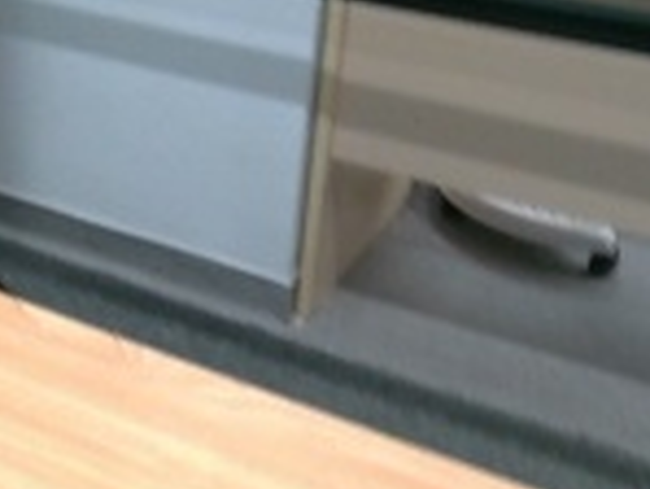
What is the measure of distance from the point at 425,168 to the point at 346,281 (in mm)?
409

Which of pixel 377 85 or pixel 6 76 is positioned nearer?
pixel 377 85

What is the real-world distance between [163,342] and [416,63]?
0.629 meters

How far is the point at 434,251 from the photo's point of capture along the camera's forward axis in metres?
2.035

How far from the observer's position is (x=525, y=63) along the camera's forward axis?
1.423 meters

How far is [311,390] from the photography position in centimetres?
157.7

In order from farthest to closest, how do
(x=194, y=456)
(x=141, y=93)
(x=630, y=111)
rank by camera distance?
(x=141, y=93), (x=630, y=111), (x=194, y=456)

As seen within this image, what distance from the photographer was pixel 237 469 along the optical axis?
1.764 ft

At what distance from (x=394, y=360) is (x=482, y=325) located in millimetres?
220

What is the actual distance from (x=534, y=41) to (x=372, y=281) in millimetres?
644

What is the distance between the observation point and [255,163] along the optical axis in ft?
5.362

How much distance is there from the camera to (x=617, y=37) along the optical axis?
1025 mm

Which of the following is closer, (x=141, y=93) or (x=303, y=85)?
(x=303, y=85)

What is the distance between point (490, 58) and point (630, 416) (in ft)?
2.073

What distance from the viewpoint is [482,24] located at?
106.0 centimetres

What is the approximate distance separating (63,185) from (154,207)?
20.8cm

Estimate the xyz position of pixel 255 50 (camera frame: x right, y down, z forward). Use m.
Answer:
(-0.116, -0.309, 1.540)

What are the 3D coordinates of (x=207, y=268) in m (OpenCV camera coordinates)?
(-0.223, 0.045, 1.764)

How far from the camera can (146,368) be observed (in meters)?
0.609

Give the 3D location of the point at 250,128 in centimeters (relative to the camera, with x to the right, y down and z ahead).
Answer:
(-12.8, -19.2, 160.4)

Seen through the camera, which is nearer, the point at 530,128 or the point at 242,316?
the point at 530,128

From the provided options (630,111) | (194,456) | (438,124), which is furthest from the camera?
(438,124)

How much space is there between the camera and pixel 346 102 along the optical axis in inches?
61.18
